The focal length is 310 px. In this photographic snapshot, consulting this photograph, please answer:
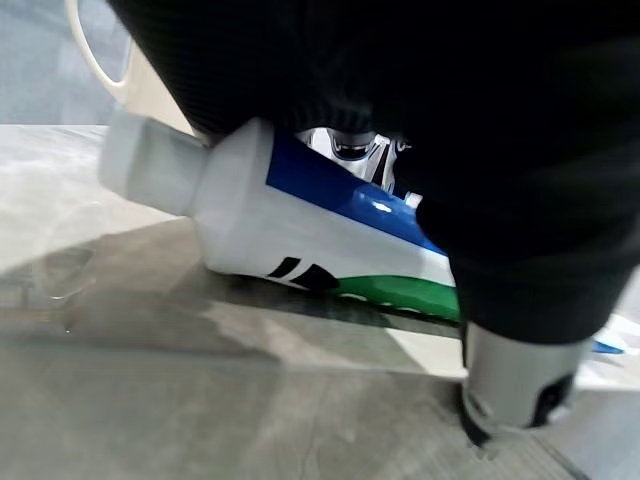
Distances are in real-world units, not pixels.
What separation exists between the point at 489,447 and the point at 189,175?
9.6 centimetres

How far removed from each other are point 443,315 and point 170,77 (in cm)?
12.8

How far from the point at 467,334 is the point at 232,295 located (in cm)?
6.0

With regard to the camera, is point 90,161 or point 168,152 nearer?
point 168,152

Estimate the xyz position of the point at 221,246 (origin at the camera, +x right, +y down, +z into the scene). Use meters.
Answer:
(-0.025, -0.003, 0.075)

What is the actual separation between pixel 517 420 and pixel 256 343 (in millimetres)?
58

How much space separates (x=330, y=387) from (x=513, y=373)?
0.120 feet

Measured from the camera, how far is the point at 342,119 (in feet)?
0.238

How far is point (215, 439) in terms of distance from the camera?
60 millimetres

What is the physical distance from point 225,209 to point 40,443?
0.052 meters

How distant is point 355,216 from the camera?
0.274 ft

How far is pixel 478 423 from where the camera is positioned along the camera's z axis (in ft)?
0.237

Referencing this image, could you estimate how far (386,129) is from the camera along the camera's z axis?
5.4cm

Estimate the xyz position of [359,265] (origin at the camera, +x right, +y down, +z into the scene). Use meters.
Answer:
(0.011, 0.002, 0.098)

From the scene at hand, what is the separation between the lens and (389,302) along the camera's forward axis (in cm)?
12.5

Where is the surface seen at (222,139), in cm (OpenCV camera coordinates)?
(-2.5, -2.9, 7.5)

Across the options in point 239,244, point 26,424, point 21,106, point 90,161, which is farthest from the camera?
point 21,106

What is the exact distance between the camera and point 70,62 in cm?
38.9

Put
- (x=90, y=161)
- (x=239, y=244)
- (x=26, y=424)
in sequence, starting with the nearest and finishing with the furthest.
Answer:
(x=26, y=424)
(x=239, y=244)
(x=90, y=161)

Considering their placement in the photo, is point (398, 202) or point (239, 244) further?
point (398, 202)

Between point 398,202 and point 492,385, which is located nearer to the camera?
point 492,385

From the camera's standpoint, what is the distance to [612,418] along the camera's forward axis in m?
0.125

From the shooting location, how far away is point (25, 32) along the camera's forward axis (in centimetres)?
36.1
